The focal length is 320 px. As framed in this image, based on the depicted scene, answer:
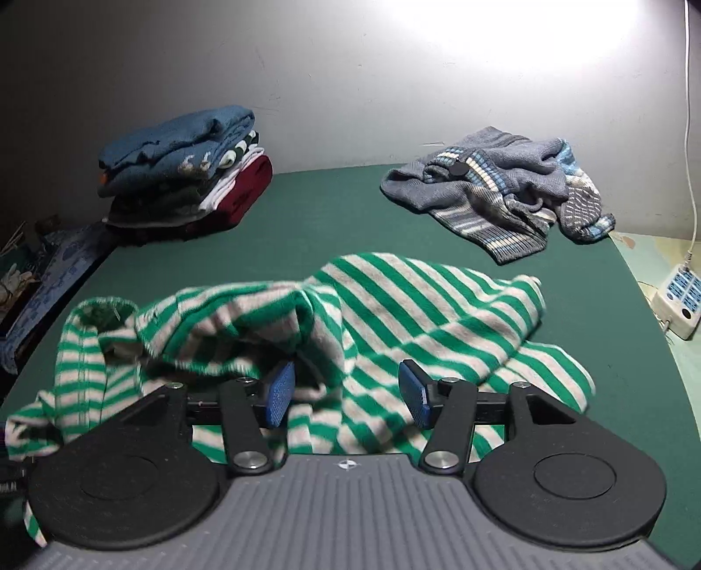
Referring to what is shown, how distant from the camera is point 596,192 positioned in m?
0.334

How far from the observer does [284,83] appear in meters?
0.481

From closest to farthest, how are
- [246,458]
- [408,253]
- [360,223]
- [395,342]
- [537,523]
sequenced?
[537,523] → [246,458] → [395,342] → [408,253] → [360,223]

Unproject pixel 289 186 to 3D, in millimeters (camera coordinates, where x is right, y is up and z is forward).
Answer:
(-101, 171, 538)

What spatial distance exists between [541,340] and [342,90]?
0.477 m

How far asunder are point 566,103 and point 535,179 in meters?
0.227

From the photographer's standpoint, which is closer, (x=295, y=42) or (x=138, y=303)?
(x=138, y=303)

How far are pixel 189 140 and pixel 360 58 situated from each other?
0.298 m

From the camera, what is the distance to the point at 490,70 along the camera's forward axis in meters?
0.404

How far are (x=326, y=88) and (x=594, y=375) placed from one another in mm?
545

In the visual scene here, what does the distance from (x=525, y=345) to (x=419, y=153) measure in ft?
1.366

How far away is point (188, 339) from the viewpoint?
15.7 centimetres

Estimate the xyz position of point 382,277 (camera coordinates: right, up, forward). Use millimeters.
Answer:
(29, 7, 268)

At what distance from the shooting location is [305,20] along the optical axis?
15.65 inches

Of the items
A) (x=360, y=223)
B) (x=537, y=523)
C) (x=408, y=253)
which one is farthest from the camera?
(x=360, y=223)

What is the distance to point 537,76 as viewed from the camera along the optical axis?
387 mm

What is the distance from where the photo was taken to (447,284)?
0.842 ft

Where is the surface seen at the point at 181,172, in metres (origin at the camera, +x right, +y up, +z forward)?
(-0.224, 0.151, 0.378)

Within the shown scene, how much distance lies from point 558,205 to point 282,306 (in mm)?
379

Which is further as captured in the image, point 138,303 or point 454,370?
point 138,303

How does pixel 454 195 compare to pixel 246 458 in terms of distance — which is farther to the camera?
pixel 454 195

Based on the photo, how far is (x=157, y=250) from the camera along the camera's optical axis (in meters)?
0.451

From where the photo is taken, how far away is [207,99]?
0.508 m
